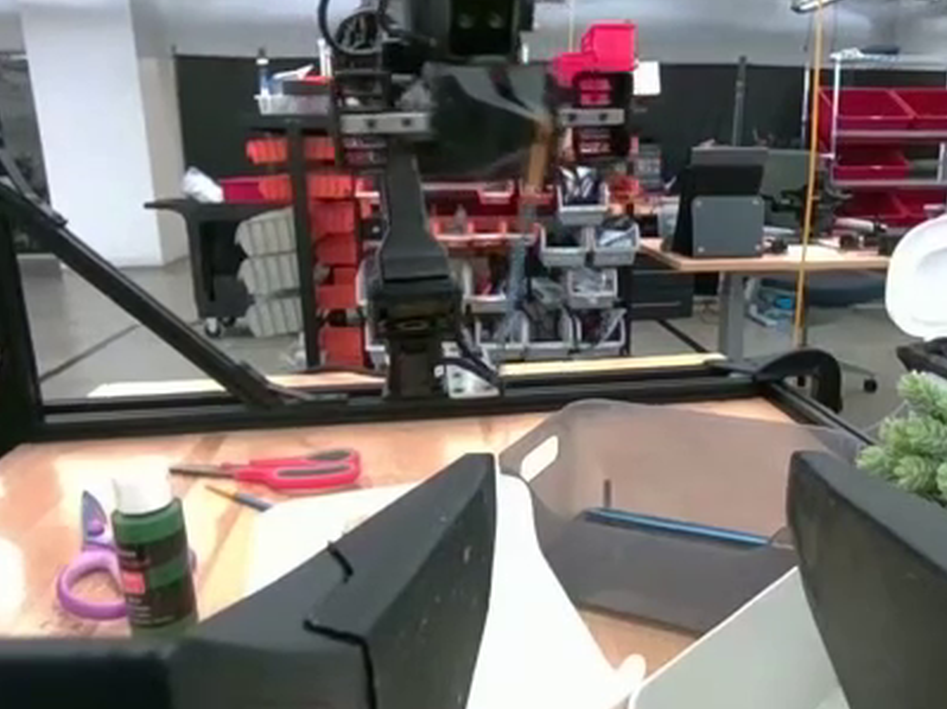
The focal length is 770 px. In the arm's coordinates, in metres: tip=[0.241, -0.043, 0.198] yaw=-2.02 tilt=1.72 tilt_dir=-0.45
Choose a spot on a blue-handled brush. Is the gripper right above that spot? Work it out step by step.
Blue-handled brush: pixel (663, 527)
Spot straight below the gripper: below the image
Gap right in the image ≈ 0.053 m
Gap up in the image ≈ 0.373 m
Image right, in the arm's axes = (cos(yaw), sin(yaw)) = (cos(-2.02), sin(-2.02)) = (-0.434, -0.901)
Image up, in the arm's axes = (-sin(yaw), cos(yaw)) = (0.901, -0.434)
Move = gap right · image right + gap up · image up = 0.053 · (-0.434, -0.901) + 0.373 · (0.901, -0.434) = (0.313, -0.210) m
Goal = tip + move = (0.241, -0.043) + (0.313, -0.210) = (0.554, -0.253) m
Length of the move = √(0.313² + (-0.210)²) = 0.377 m
Lined up (within 0.02 m)? 0.377 ≥ 0.02, so no
